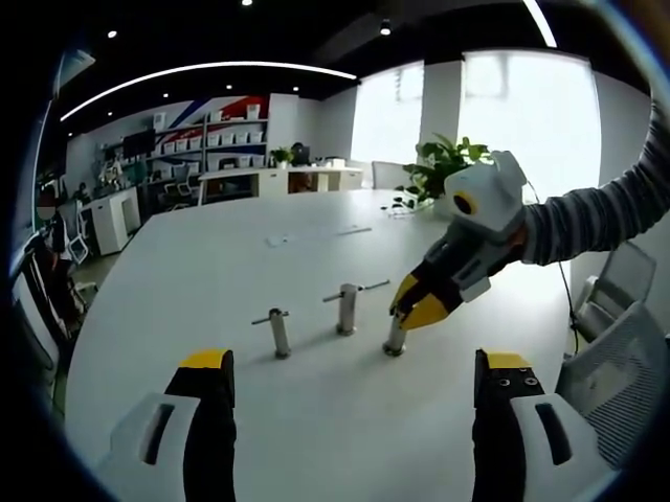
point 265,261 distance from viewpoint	417 millimetres.
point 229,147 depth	3976 millimetres.
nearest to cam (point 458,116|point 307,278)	Point 307,278.
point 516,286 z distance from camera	394 millimetres.
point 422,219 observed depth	811 millimetres.
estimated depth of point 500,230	165 millimetres.
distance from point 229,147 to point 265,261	4957 millimetres.
